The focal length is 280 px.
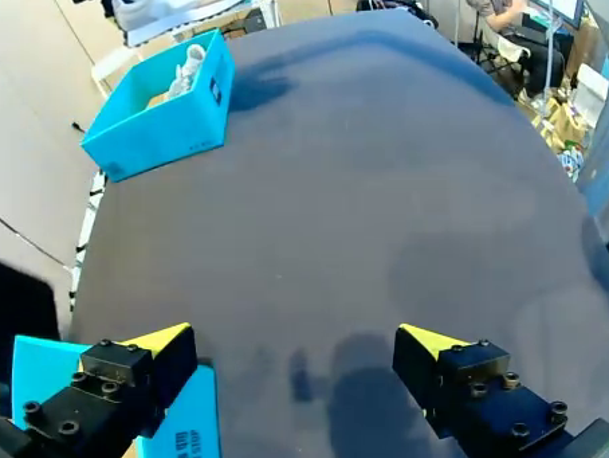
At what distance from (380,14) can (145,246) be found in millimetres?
1053

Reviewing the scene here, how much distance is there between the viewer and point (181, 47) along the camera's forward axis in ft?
2.058

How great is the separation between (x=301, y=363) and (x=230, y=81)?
658 millimetres

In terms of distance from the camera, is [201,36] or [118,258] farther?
[201,36]

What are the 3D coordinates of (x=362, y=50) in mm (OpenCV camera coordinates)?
(161, -479, 645)

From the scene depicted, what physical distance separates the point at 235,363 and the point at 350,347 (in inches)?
5.65

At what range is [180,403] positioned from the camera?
0.230m

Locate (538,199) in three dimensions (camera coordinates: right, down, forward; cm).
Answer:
(38.0, -4.5, 34.2)

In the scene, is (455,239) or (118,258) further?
(118,258)

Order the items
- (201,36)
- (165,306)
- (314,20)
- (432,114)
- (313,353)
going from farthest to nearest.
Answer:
(314,20), (201,36), (432,114), (165,306), (313,353)

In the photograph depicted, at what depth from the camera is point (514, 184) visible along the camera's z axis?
36.5 cm

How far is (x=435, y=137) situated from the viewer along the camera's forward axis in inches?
17.43

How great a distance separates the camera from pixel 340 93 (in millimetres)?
552

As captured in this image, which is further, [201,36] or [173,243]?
[201,36]

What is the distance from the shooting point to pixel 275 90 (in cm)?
60.4

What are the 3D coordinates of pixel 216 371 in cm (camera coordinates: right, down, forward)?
(-11.1, 18.2, 31.8)

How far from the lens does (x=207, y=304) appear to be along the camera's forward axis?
0.369 metres

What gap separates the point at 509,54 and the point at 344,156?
185.5 cm

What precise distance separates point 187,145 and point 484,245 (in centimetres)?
54.9

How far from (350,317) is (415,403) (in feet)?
0.435

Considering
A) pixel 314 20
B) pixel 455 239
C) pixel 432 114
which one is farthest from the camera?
pixel 314 20

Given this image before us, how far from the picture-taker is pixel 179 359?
9.0 centimetres

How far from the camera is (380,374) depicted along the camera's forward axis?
0.285 meters
